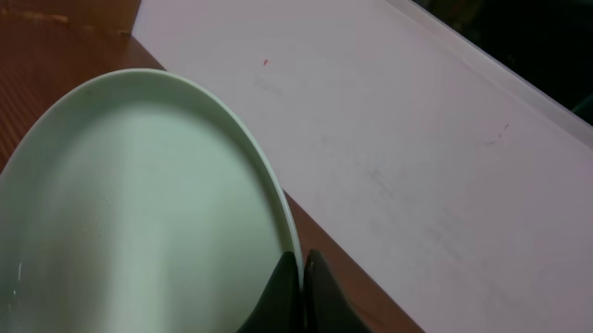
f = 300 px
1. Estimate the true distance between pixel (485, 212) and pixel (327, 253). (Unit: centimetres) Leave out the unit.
24.8
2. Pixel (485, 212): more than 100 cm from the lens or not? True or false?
False.
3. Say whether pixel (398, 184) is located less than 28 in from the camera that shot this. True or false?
True.
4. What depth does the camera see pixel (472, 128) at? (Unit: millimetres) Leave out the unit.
413
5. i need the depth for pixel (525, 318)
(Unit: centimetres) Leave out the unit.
42.2
